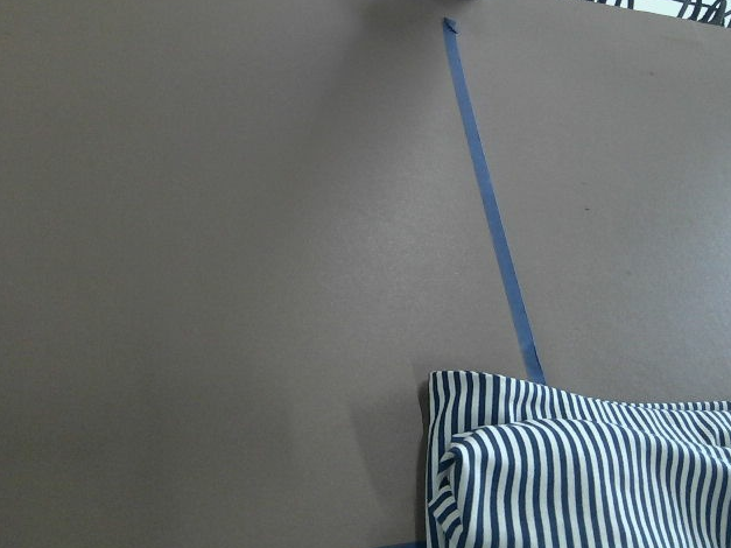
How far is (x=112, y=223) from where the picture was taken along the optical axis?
0.890 ft

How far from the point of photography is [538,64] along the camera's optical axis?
415 mm

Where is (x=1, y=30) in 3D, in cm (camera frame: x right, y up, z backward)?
(-20.4, 13.6, -30.3)

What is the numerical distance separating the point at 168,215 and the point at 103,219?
3.1 cm

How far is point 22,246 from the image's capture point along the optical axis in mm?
255

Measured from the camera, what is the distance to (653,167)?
0.400 metres

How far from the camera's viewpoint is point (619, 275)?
346mm

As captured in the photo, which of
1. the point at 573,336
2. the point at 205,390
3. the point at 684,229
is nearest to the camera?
the point at 205,390

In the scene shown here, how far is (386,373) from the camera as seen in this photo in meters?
0.275

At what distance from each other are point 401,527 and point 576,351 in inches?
5.63

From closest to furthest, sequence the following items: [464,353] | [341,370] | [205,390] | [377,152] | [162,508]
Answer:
[162,508] < [205,390] < [341,370] < [464,353] < [377,152]

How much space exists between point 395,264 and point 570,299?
0.111 m

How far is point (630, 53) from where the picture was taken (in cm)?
45.5

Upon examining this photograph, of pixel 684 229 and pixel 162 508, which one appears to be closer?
pixel 162 508

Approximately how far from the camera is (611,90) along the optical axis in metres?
0.426

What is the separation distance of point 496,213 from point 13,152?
269 mm

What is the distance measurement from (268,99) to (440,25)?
0.157 m

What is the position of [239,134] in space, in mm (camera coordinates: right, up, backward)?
(-73, 81, -315)

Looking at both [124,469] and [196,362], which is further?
[196,362]

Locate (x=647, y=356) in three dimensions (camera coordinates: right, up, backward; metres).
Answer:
(0.169, -0.049, -0.324)

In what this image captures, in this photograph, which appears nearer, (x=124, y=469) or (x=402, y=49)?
(x=124, y=469)

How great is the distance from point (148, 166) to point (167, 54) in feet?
0.270

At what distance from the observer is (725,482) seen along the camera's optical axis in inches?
10.92
